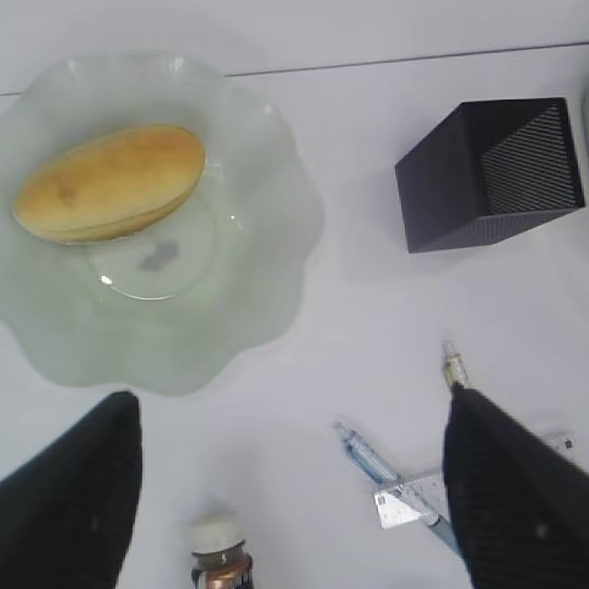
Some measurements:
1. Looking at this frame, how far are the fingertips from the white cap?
~274 mm
